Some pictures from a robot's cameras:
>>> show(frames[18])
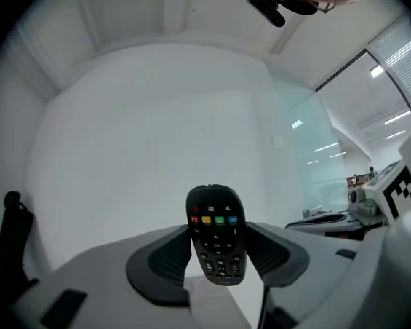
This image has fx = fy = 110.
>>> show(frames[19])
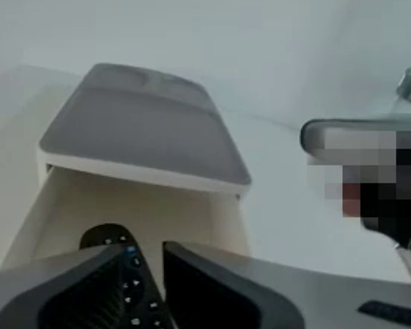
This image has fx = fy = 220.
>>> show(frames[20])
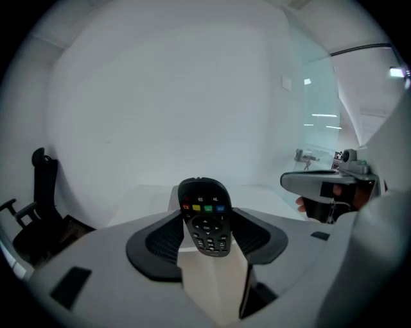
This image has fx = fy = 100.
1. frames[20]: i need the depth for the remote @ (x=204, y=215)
Approx. 7.7 cm.
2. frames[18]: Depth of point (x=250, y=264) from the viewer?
Approx. 39.8 cm.
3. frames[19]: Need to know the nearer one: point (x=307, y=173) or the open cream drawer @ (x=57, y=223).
The open cream drawer @ (x=57, y=223).
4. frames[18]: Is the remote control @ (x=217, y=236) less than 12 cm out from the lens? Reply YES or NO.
YES.
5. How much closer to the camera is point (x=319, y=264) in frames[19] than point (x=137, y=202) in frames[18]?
14.8 cm.
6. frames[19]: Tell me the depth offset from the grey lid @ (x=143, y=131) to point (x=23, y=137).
Approx. 3.8 cm.
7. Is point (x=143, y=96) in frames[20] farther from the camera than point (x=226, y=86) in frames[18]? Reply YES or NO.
NO.
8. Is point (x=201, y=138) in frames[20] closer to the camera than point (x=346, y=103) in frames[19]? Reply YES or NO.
YES.
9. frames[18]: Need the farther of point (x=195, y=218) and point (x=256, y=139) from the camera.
Point (x=256, y=139).
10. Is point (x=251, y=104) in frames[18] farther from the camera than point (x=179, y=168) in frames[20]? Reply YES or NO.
YES.
